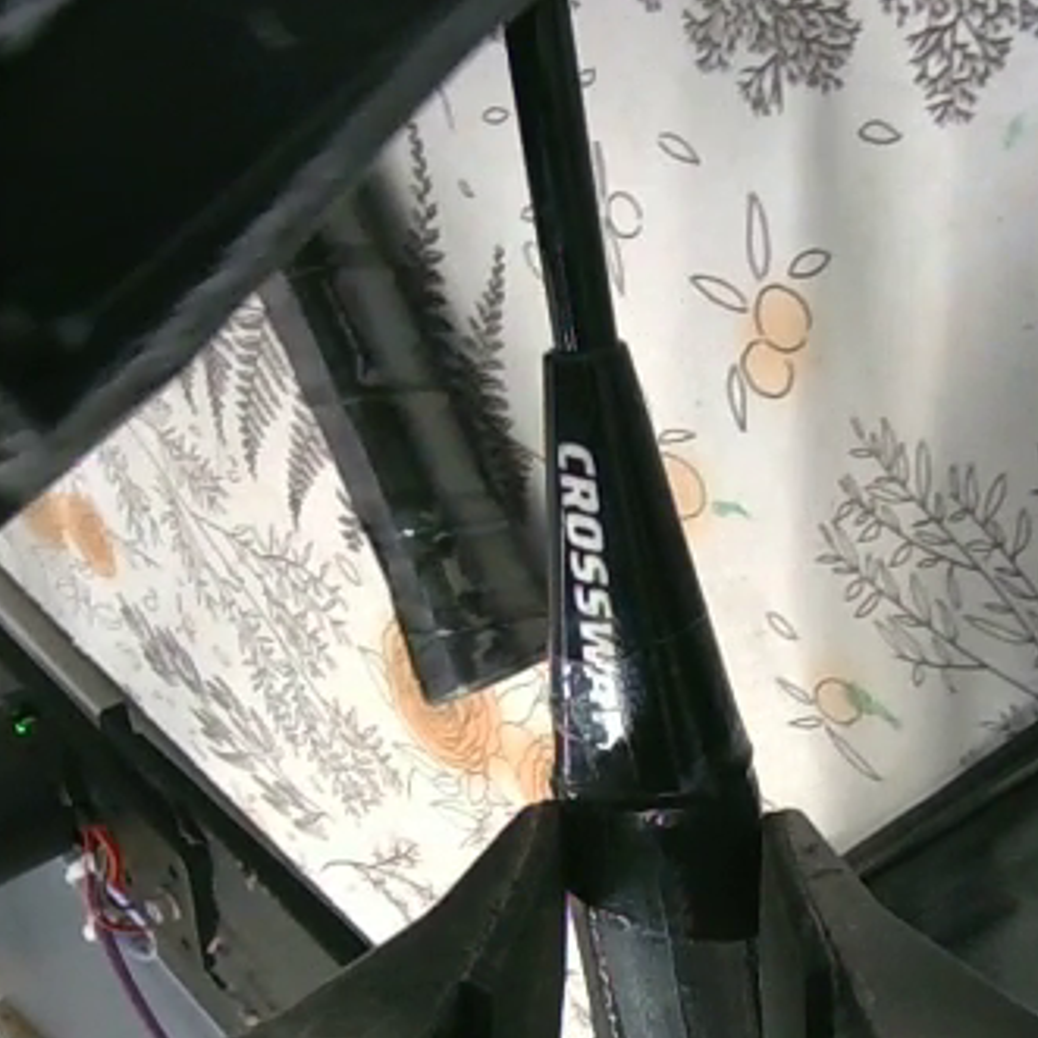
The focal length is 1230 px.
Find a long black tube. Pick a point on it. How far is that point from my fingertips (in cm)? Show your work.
Where the fingertips would meet: pixel (656, 841), depth ≈ 14.9 cm
Long black tube: pixel (653, 785), depth ≈ 13.3 cm
Forward = object depth − fingertip depth = 13.3 − 14.9 = -1.6 cm
Right of the fingertips ≈ 0.0 cm
Down from the fingertips ≈ -0.8 cm
Straight-line distance = √(forward² + right² + down²) = √((-1.6)² + 0.0² + (-0.8)²) = 1.8 cm
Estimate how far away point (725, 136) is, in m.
0.16
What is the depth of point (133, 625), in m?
0.39
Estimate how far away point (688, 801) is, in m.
0.13
